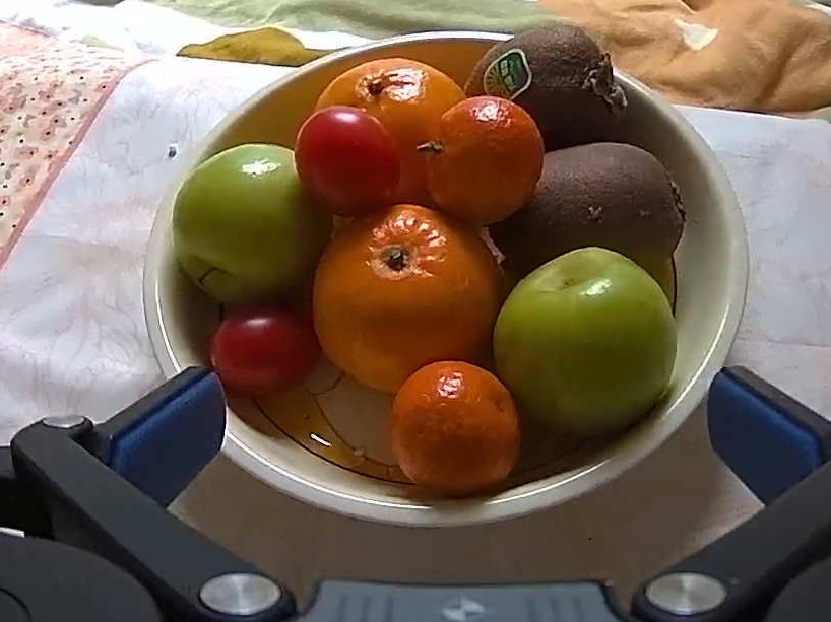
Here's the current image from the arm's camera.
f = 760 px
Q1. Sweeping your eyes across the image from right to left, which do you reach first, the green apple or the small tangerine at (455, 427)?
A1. the green apple

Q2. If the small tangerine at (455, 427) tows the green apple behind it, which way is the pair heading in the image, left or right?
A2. left

